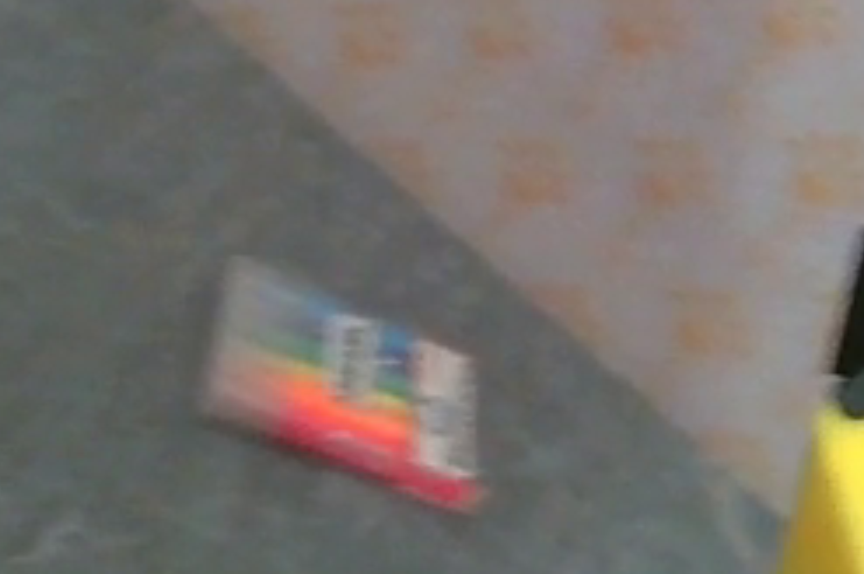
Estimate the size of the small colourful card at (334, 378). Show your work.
True size ~ 12.8 cm
Opposite edges: (219, 332), (472, 434)
Size in the image = sqrt((472 - 219)**2 + (434 - 332)**2) = 273 px
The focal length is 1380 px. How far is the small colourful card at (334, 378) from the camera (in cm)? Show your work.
Depth = focal length * true size / size in the image = 1380 * 12.8 / 273 = 64.7 cm
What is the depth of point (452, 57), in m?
0.868
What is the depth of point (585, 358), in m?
0.799
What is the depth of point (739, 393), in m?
0.841
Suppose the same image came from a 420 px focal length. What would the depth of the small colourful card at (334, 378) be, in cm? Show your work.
Depth = focal length * true size / size in the image = 420 * 12.8 / 273 = 19.7 cm
